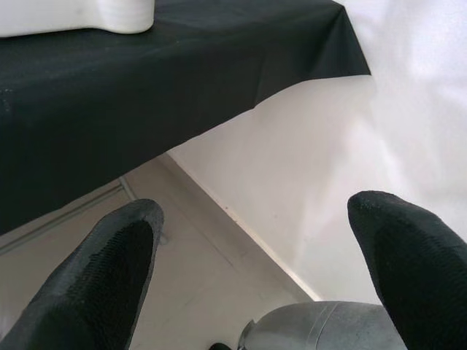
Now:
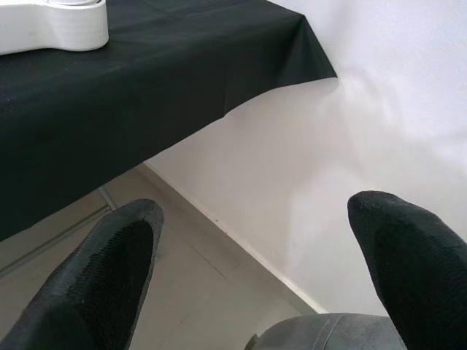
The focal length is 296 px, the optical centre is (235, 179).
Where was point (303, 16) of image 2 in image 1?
[343, 7]
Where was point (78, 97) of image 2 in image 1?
[120, 79]
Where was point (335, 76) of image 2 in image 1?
[369, 73]
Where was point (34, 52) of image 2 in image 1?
[76, 29]
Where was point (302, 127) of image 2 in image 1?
[327, 123]
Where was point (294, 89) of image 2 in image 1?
[323, 83]
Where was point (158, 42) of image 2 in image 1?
[199, 26]
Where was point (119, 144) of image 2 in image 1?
[152, 129]
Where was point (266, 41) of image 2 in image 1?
[304, 32]
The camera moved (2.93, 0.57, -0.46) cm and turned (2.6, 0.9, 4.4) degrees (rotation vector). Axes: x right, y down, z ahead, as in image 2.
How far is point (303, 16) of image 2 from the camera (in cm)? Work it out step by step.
In image 1: (343, 7)
Lens distortion: small
With the camera's turn undone = (343, 7) rotated by (-2.6, -0.9, -4.4) degrees = (323, 18)
Shift in x = 323 - 303 = 20 px
Pixels from centre = 323 - 235 = 88 px
Depth = (focal length × move right - pixels from centre × move ahead) / shift = (296 × 2.93 - 88 × (-0.46)) / 20 = (867.28 - (-40.48)) / 20 = 907.76 / 20 = 45.4 cm
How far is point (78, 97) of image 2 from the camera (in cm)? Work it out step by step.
In image 1: (120, 79)
Lens distortion: small
With the camera's turn undone = (120, 79) rotated by (-2.6, -0.9, -4.4) degrees = (109, 102)
Shift in x = 109 - 78 = 31 px
Pixels from centre = 109 - 235 = -126 px
Depth = (focal length × move right - pixels from centre × move ahead) / shift = (296 × 2.93 - (-126) × (-0.46)) / 31 = (867.28 - 57.96) / 31 = 809.32 / 31 = 26.1 cm
